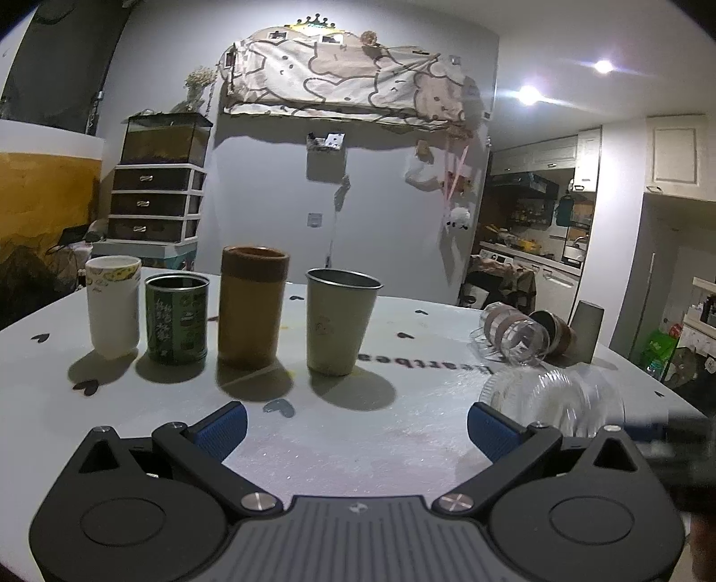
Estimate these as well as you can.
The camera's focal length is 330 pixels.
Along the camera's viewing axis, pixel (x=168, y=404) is 0.25 m out.
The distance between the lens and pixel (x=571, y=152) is 1.91 m.
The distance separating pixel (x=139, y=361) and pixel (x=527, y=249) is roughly 3.13 m.
